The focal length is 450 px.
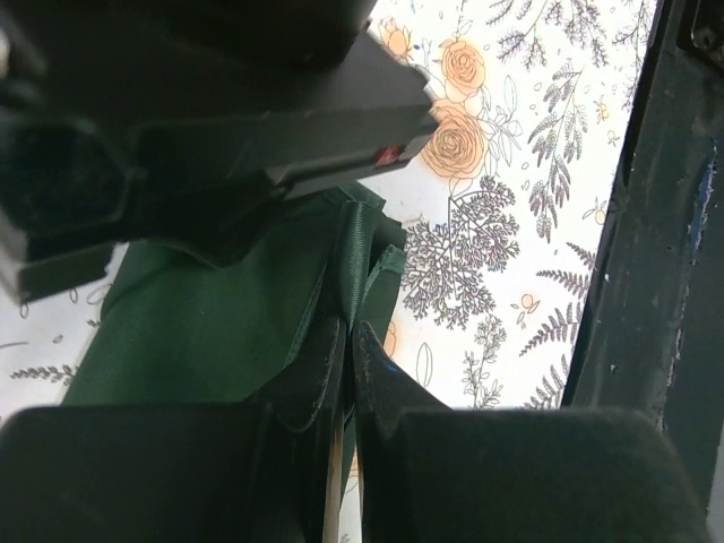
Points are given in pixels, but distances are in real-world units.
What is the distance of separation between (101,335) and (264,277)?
6.0 centimetres

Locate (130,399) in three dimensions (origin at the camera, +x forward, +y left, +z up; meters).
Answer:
(0.149, 0.075, -0.042)

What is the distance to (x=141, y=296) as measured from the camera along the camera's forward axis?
154mm

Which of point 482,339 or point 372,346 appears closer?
point 372,346

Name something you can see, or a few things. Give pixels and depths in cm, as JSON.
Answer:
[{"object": "napkin", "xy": [216, 328], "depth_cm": 16.2}]

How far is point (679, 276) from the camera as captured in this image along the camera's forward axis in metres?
0.272

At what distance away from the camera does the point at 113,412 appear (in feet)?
0.110

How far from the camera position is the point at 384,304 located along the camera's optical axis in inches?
7.06

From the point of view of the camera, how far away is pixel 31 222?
0.130ft

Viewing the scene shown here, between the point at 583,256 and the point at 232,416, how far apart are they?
0.249 meters

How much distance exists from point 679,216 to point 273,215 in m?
0.266

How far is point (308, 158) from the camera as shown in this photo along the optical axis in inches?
2.83

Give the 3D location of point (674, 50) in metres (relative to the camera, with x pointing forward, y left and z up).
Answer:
(0.288, -0.211, 0.148)

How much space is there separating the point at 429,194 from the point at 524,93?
0.086 meters

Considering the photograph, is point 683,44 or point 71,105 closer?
point 71,105

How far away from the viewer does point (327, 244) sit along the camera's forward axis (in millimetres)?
177

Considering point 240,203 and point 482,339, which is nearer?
point 240,203

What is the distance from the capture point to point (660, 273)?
266 millimetres
